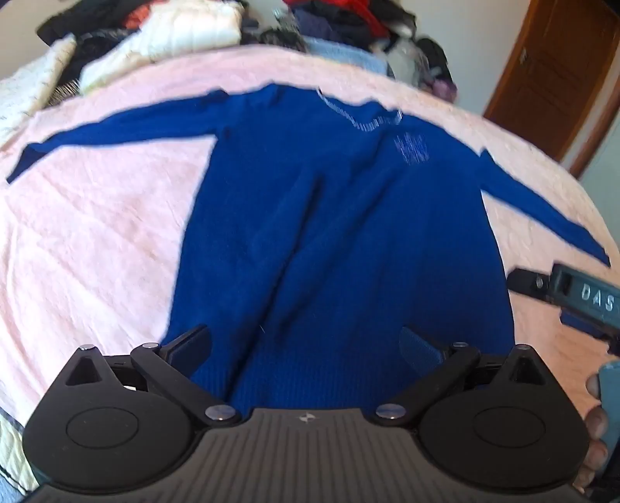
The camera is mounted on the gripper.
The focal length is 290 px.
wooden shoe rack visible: No.
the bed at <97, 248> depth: 10in.
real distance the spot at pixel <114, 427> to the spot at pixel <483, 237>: 16in.
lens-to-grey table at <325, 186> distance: Not in this picture.
